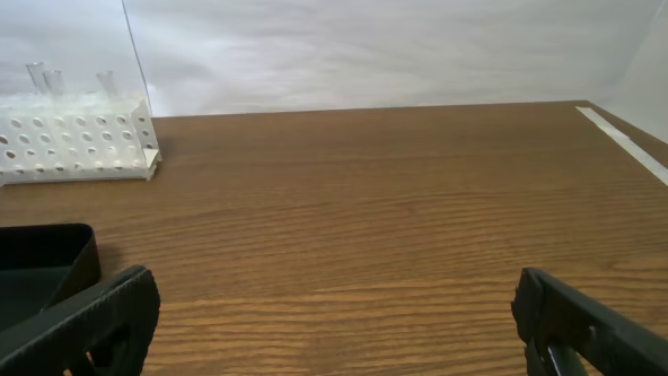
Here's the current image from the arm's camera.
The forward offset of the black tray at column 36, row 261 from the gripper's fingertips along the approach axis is 0.143 m.
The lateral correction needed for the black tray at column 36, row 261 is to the left.
